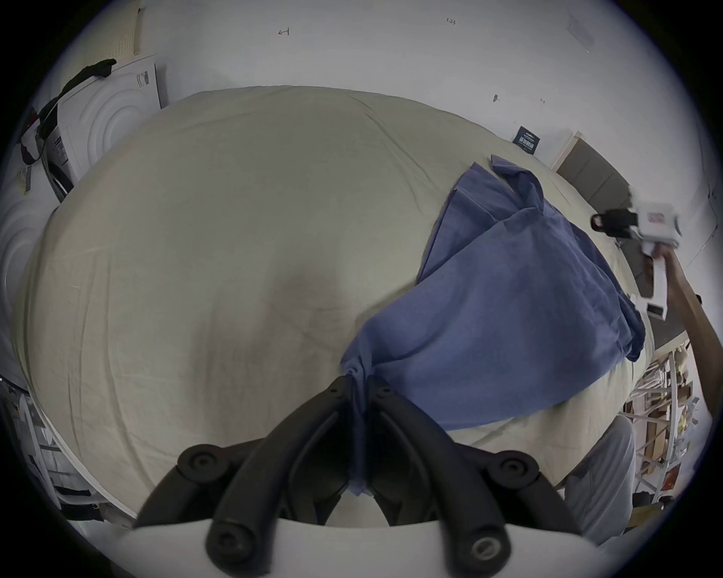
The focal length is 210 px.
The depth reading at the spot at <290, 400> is 0.104 meters.
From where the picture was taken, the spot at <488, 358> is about 0.140 meters away.
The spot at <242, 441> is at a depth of 0.086 meters.
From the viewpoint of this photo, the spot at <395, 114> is 0.405 meters away.
